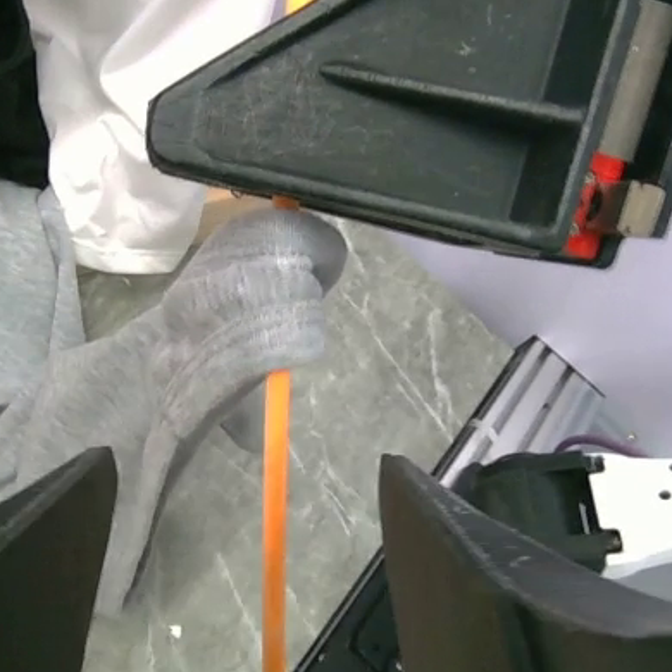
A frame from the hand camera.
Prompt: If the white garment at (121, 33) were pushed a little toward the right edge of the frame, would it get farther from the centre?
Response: No

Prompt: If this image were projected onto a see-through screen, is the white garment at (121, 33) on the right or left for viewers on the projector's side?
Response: Left

